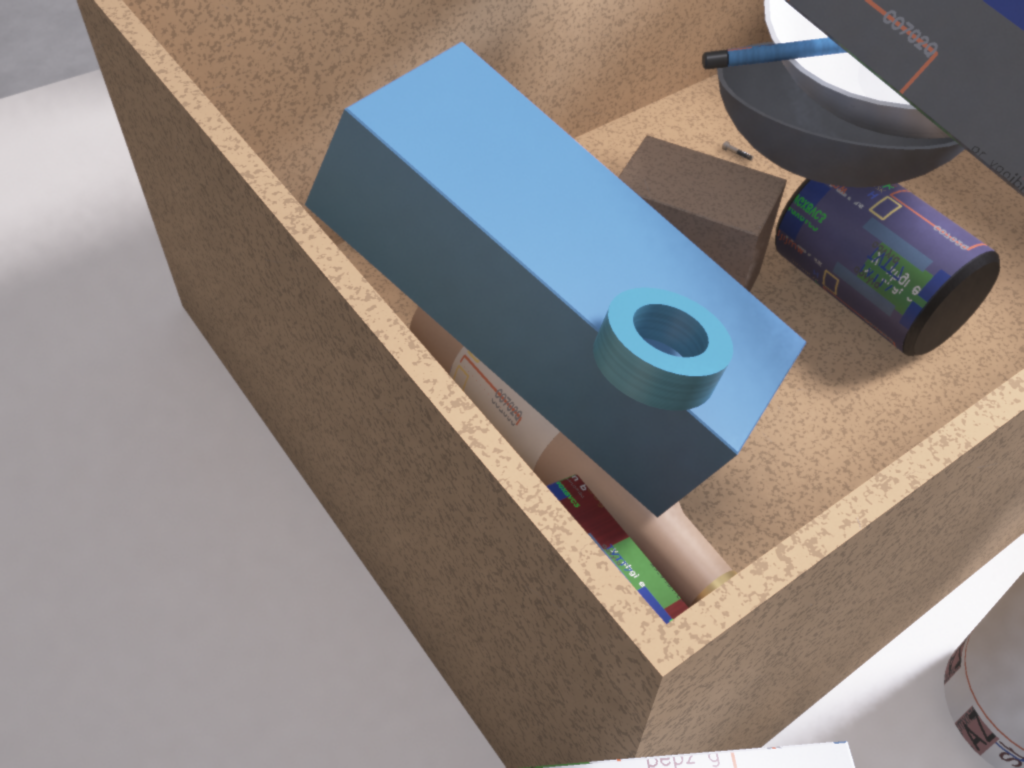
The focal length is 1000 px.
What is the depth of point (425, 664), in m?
0.474
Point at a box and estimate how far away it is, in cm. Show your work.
Pixel: (540, 265)
Endpoints: (359, 100), (744, 441)
Span in pixels = √((744 − 359)² + (441 − 100)²) = 514 px
Physical span ≈ 21.9 cm
Depth = focal length × physical span ÷ span in pixels = 1000 × 21.9 ÷ 514 = 42.6 cm
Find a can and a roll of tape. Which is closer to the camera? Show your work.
Can: at (888, 260), depth ≈ 55.8 cm
Roll of tape: at (653, 366), depth ≈ 38.0 cm
Depths: 38.0 < 55.8
Closer: roll of tape
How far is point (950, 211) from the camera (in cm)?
67.7
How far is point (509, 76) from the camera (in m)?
0.639
